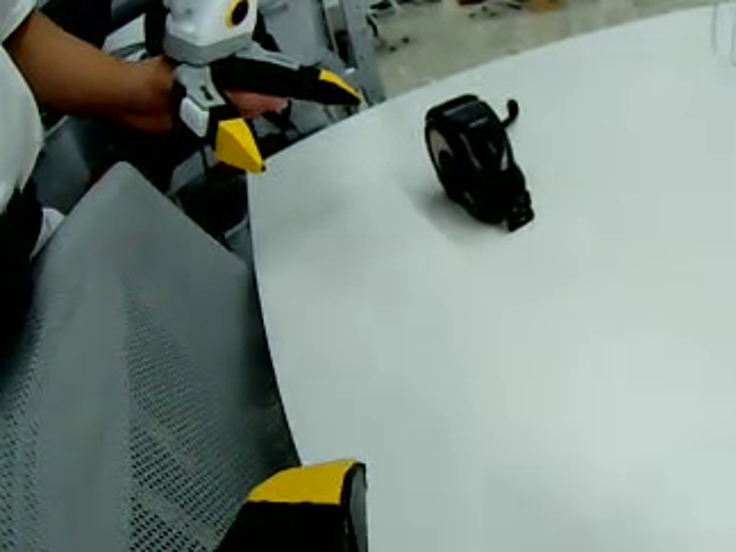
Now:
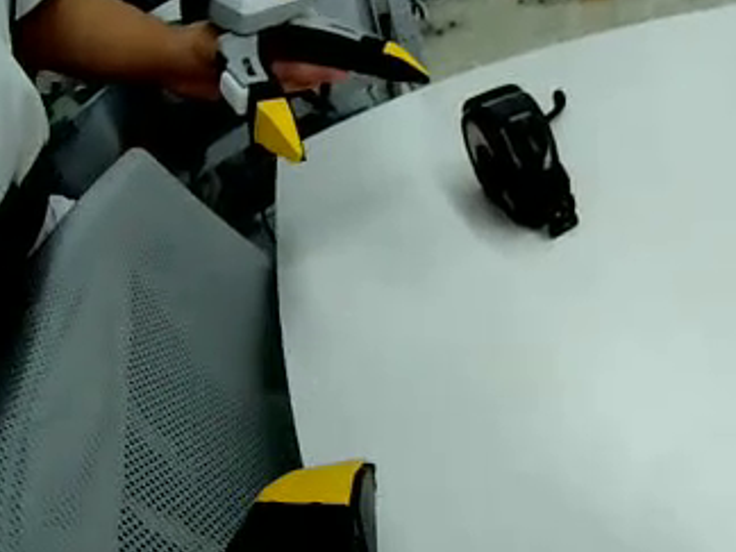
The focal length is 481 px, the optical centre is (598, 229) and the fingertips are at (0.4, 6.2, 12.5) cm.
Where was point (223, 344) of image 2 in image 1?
[214, 345]
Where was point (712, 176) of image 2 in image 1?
[656, 171]
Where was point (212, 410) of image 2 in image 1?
[209, 405]
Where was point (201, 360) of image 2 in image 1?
[194, 360]
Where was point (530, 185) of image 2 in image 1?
[489, 184]
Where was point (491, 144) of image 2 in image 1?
[453, 148]
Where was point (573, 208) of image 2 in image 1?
[529, 204]
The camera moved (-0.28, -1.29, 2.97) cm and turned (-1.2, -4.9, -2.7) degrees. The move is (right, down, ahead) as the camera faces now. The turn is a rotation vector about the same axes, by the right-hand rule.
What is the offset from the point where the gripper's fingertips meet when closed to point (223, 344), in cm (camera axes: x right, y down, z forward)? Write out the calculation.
Same point in image 1: (214, 345)
Lens distortion: too large to triangulate
Estimated depth ≈ 23.5 cm
Right of the camera ≈ -24.2 cm
Down from the camera ≈ 7.4 cm
From the fingertips = (right, down, depth) - fingertips = (-24.2, 7.4, 23.5) - (0.4, 6.2, 12.5) = (-24.6, 1.2, 11.0) cm
Between the fingers? no
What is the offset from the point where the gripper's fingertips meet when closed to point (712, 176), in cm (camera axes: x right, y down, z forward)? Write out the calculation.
Same point in image 1: (656, 171)
Lens distortion: too large to triangulate
Estimated depth ≈ 35.6 cm
Right of the camera ≈ 8.6 cm
Down from the camera ≈ -4.1 cm
From the fingertips = (right, down, depth) - fingertips = (8.6, -4.1, 35.6) - (0.4, 6.2, 12.5) = (8.2, -10.3, 23.1) cm
Between the fingers? no
